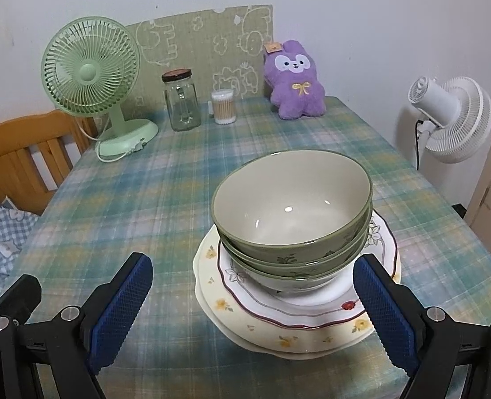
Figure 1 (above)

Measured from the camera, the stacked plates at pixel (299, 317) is 20.6 centimeters away.
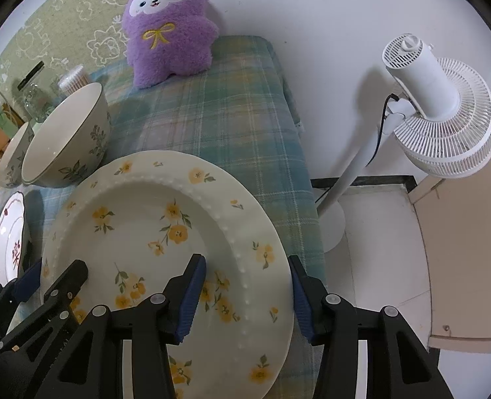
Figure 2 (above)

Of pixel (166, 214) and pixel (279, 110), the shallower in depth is pixel (166, 214).
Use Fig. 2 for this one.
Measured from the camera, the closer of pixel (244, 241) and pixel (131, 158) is pixel (244, 241).
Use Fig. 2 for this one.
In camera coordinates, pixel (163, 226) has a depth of 13.3 centimeters.
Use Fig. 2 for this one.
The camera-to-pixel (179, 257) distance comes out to 12.5 centimeters.
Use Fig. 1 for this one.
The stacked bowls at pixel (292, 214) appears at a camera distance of 24.2 centimeters.
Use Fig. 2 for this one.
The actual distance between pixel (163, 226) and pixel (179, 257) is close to 2.5 centimeters.
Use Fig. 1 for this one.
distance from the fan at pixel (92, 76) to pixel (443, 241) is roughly 64.3 centimeters
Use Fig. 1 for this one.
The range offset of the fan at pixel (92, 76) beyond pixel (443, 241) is 13.6 centimeters.
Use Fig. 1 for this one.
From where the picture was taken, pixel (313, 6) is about 58.5 centimeters away.
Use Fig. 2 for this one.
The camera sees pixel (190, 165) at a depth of 12.7 centimeters.
